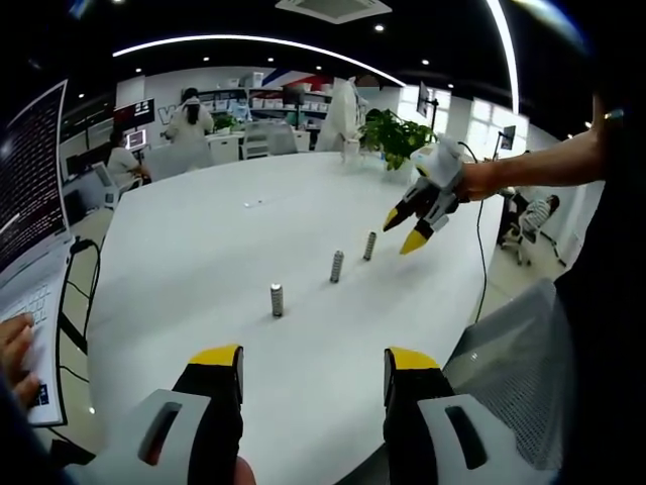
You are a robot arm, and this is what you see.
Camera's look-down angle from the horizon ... 33 deg
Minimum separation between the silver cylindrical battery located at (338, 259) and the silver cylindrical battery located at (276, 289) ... 100 millimetres
